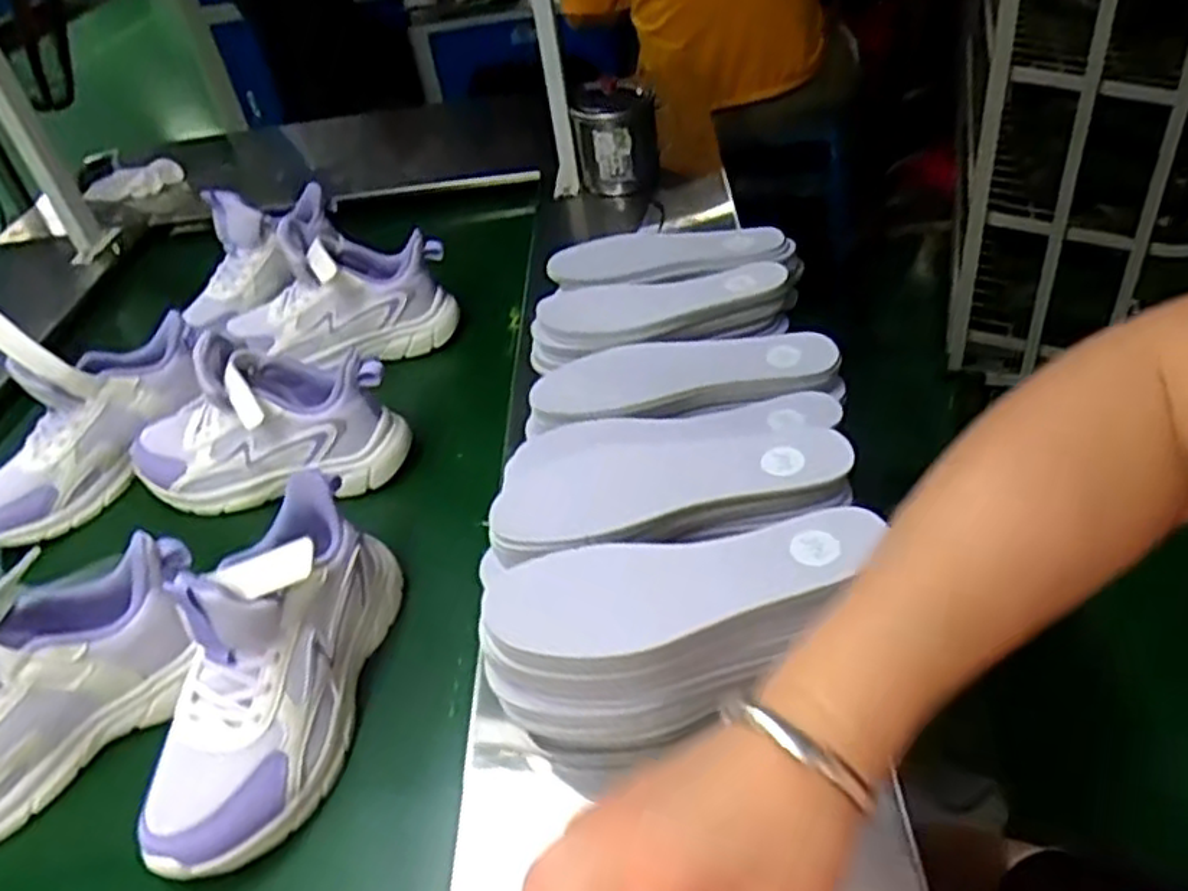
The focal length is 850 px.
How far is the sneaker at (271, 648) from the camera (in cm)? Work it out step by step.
Edge pixels: (326, 474), (177, 880)
Physical span parallel to the image plane ≈ 26.2 cm
Apparent span = √((326 - 177)² + (880 - 474)²) = 432 px
Distance = focal length · physical span / apparent span = 850 · 26.2 / 432 = 51.6 cm
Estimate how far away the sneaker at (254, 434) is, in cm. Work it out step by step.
Edge pixels: (145, 427), (399, 468)
Physical span parallel to the image plane ≈ 21.4 cm
Apparent span = √((399 - 145)² + (468 - 427)²) = 257 px
Distance = focal length · physical span / apparent span = 850 · 21.4 / 257 = 70.8 cm
